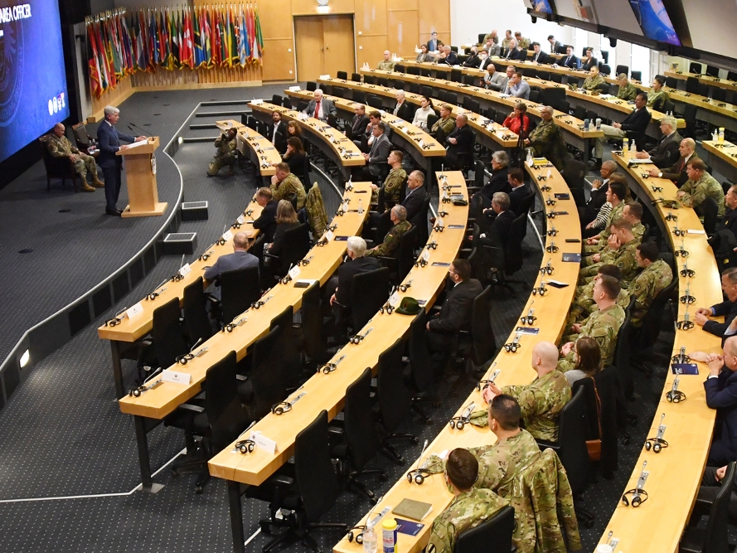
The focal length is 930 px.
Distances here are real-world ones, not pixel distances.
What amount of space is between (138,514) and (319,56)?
2174 centimetres

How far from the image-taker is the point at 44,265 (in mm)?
11301

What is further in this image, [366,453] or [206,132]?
[206,132]

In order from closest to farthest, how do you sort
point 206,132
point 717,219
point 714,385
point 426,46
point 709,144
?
point 714,385 → point 717,219 → point 709,144 → point 206,132 → point 426,46

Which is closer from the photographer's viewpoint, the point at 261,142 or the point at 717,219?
the point at 717,219

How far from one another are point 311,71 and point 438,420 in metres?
20.8

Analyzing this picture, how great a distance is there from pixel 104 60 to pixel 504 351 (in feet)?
57.4

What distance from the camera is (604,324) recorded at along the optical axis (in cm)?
684

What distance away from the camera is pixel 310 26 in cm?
2680

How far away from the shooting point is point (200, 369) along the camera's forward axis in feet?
24.0

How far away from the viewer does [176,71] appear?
2617 centimetres

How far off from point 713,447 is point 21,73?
12.9 metres

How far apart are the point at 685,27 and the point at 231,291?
20.1 feet

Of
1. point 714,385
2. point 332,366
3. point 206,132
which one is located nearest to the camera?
point 714,385

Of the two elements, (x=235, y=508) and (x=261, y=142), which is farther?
(x=261, y=142)

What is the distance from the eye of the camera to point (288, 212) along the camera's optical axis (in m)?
10.4

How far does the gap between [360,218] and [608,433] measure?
17.8 ft

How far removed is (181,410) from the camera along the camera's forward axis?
7142 millimetres

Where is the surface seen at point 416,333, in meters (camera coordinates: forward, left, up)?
(7.49, -0.39, -0.45)

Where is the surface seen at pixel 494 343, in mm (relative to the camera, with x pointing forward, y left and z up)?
(8129, -1102, -585)

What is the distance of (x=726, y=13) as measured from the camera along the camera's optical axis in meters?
9.33

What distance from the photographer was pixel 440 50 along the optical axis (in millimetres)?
24154

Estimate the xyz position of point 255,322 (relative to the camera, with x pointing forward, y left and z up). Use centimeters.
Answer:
(810, 95, -38)
